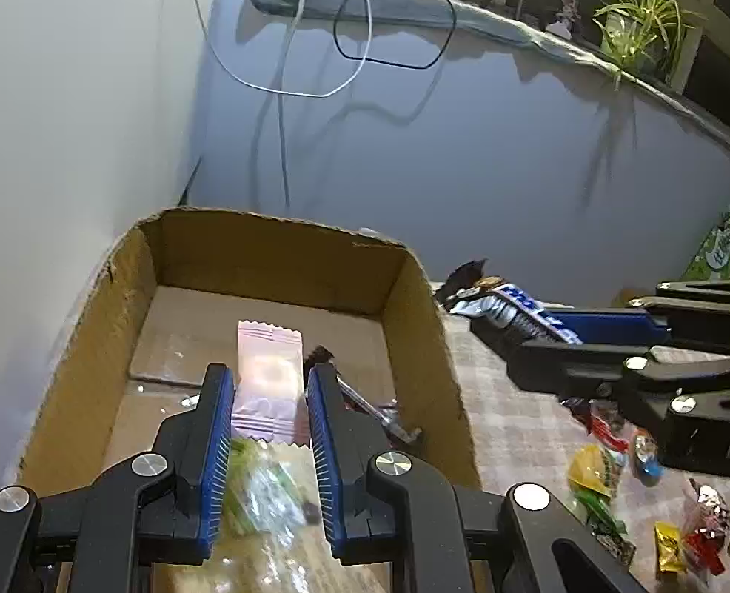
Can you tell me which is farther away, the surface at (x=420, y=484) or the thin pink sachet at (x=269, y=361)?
The thin pink sachet at (x=269, y=361)
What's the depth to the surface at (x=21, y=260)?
0.18 m
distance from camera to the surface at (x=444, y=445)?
0.21 m
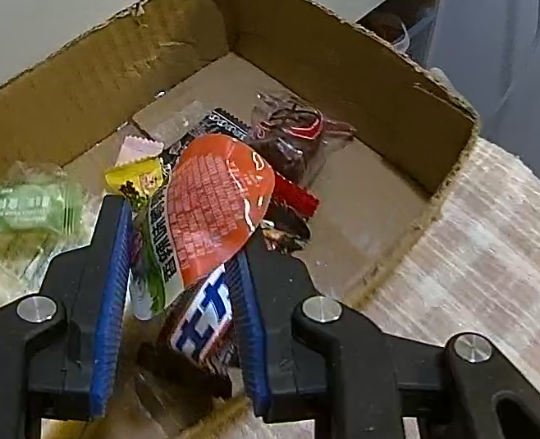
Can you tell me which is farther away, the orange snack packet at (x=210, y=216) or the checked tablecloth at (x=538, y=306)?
The checked tablecloth
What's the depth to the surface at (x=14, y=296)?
0.18 m
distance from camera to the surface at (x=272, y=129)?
0.21 m
